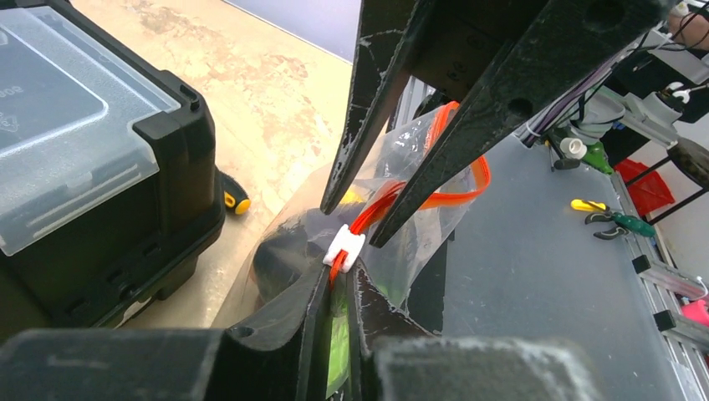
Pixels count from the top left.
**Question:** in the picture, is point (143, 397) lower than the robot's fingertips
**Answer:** Yes.

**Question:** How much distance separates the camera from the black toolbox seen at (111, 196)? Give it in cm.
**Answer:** 17.1 centimeters.

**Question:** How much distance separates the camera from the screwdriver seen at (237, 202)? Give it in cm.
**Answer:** 39.3 centimeters.

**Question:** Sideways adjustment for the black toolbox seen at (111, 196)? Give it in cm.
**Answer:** Left 11.1 centimeters.

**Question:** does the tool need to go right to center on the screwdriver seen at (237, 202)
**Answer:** No.

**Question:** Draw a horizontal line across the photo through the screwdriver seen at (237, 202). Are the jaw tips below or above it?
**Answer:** Below.

